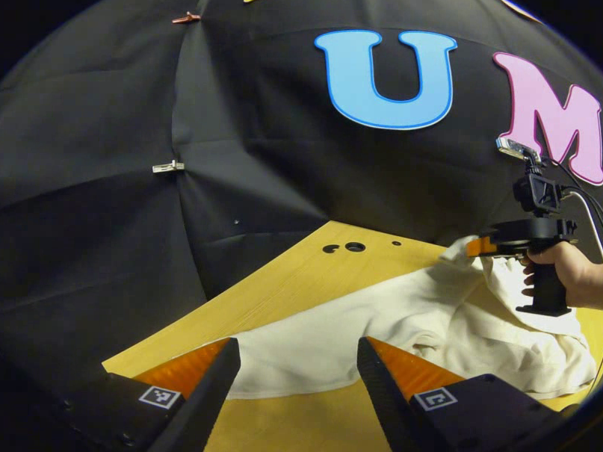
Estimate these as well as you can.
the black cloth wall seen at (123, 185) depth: 20.5 in.
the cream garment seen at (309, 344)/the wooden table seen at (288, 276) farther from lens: The wooden table.
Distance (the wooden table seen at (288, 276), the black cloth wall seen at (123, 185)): 20.8 in.
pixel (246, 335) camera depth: 12.8 in.
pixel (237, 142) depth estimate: 26.3 in.
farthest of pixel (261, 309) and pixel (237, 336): Pixel (261, 309).
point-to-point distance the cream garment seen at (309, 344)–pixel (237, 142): 25.1 in.
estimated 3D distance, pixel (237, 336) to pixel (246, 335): 0.6 in.
